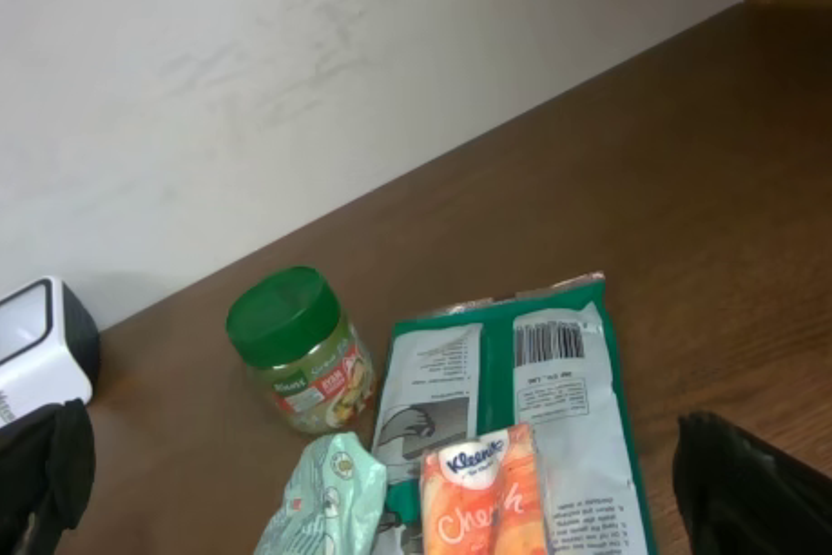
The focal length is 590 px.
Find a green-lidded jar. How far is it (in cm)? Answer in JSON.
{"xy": [298, 345], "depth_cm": 32.4}
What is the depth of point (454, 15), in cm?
59.4
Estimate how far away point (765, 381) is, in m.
0.27
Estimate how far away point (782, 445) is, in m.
0.24
